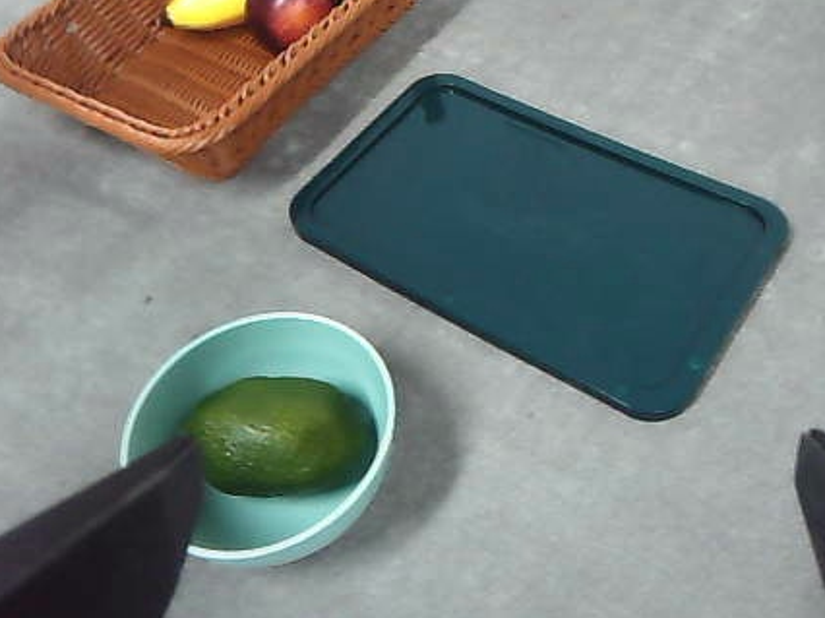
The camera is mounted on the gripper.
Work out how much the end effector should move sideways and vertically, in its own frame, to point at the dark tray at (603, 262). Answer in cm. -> Move 5.9 cm to the right and 11.4 cm down.
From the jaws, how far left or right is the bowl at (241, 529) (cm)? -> Approximately 11.9 cm to the left.
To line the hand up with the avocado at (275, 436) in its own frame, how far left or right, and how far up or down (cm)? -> Aligning the claw with the avocado at (275, 436) in the gripper frame takes 10.0 cm to the left and 14.6 cm down.
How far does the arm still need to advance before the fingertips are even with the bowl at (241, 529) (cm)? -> 22.4 cm in the pointing direction.
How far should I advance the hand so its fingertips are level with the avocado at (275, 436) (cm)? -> Roughly 22.9 cm.
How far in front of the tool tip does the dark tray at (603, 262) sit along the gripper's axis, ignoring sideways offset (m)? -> About 0.357 m.
